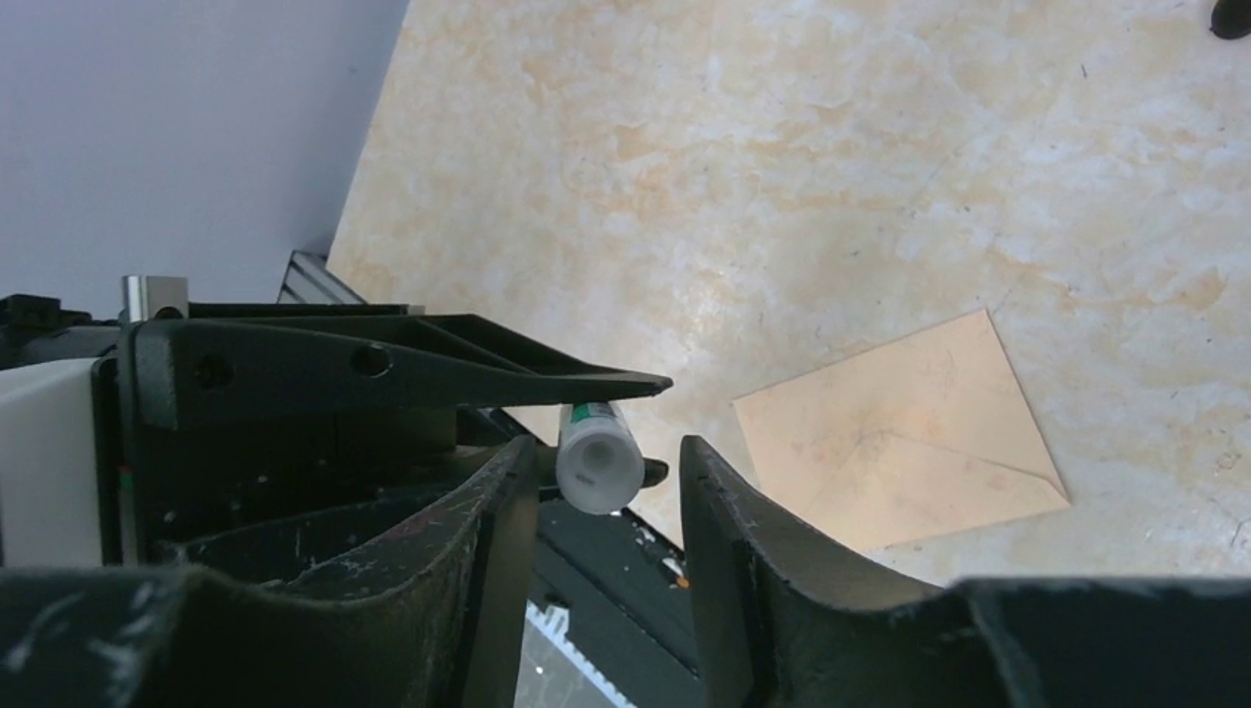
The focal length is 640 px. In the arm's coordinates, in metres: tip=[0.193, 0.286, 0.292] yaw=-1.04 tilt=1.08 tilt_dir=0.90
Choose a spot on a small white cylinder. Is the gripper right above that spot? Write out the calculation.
Small white cylinder: at (596, 449)
Spot straight below the gripper: (608, 446)
Offset right in the image ~ 0.002 m
Offset up in the image ~ -0.001 m
Image right, in the arm's axes = (cos(yaw), sin(yaw)) = (cos(-1.04), sin(-1.04)) = (0.506, -0.862)
Image up, in the arm's axes = (-sin(yaw), cos(yaw)) = (0.862, 0.506)
Move = offset right * image right + offset up * image up = 0.002 * (0.506, -0.862) + (-0.001) * (0.862, 0.506) = (0.000, -0.002) m
Goal = tip + move = (0.193, 0.286) + (0.000, -0.002) = (0.193, 0.284) m
Length of the move = sqrt(0.000**2 + (-0.002)**2) = 0.002 m
Lined up (within 0.02 m)? 0.002 < 0.02, so yes
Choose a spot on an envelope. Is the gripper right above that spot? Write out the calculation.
Envelope: at (897, 449)
Spot straight below the gripper: (608, 446)
Offset right in the image ~ 0.015 m
Offset up in the image ~ -0.011 m
Image right, in the arm's axes = (cos(yaw), sin(yaw)) = (cos(-1.04), sin(-1.04)) = (0.506, -0.862)
Image up, in the arm's axes = (-sin(yaw), cos(yaw)) = (0.862, 0.506)
Move = offset right * image right + offset up * image up = 0.015 * (0.506, -0.862) + (-0.011) * (0.862, 0.506) = (-0.002, -0.018) m
Goal = tip + move = (0.193, 0.286) + (-0.002, -0.018) = (0.191, 0.268) m
Length of the move = sqrt((-0.002)**2 + (-0.018)**2) = 0.018 m
Lined up (within 0.02 m)? 0.018 < 0.02, so yes
